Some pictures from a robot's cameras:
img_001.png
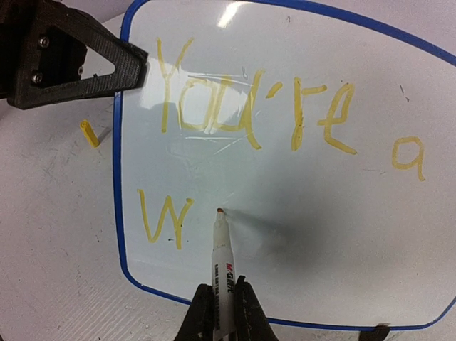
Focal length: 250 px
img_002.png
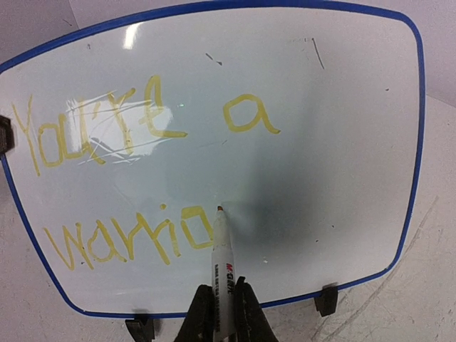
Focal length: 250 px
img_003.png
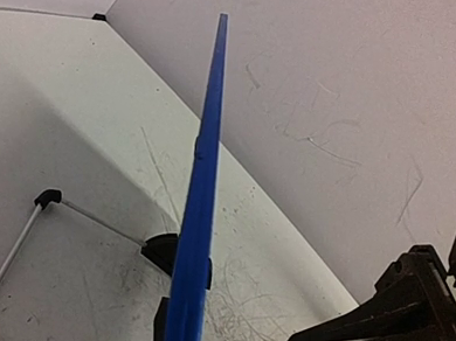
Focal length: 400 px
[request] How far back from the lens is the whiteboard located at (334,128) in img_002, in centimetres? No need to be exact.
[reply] 13
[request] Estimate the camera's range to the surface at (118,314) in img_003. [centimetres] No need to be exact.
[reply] 28
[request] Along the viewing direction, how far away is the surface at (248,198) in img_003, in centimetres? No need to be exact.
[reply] 61
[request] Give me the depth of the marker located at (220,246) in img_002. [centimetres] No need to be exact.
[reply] 11
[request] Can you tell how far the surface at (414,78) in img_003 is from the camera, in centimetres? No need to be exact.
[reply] 58
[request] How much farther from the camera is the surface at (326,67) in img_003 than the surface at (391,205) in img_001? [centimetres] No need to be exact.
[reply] 51
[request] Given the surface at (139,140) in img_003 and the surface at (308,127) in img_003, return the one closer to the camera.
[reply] surface at (139,140) in img_003
